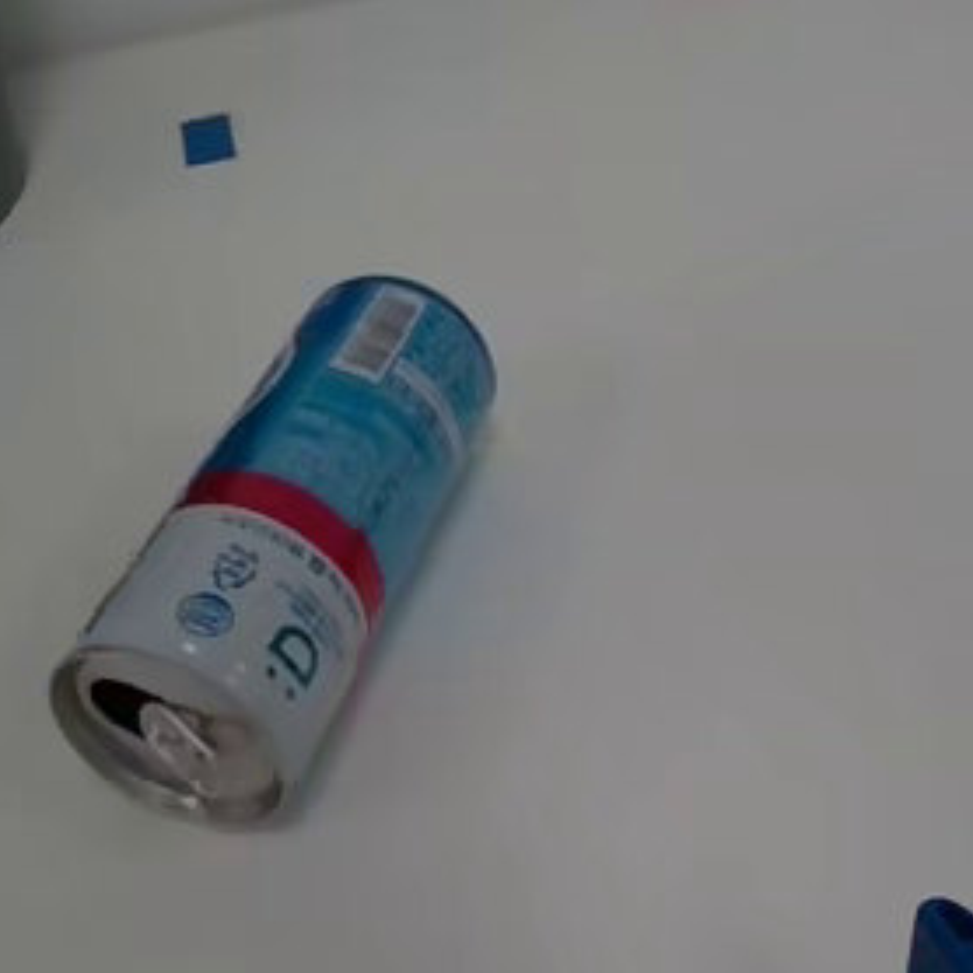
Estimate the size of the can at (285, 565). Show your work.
Actual span ~ 13.6 cm
Opposite edges: (133, 794), (455, 310)
Apparent span = sqrt((455 - 133)**2 + (794 - 310)**2) = 581 px
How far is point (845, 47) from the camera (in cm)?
51.2
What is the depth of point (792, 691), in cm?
29.6
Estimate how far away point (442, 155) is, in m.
0.483
